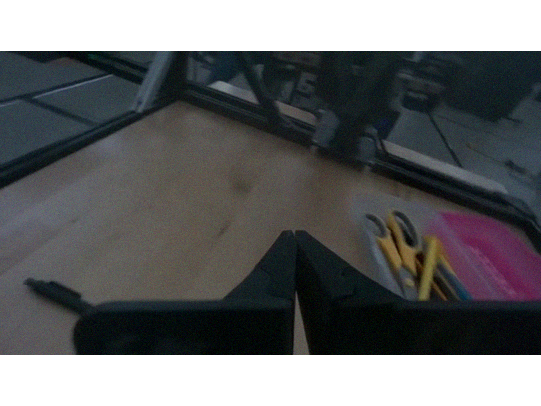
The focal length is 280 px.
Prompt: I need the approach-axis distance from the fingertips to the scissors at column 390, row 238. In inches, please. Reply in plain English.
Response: For the fingertips to be even with the scissors at column 390, row 238, the arm must advance 8.4 inches.

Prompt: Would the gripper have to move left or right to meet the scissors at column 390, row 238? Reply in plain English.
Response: Aligning the TCP with the scissors at column 390, row 238 requires a shift to the right.

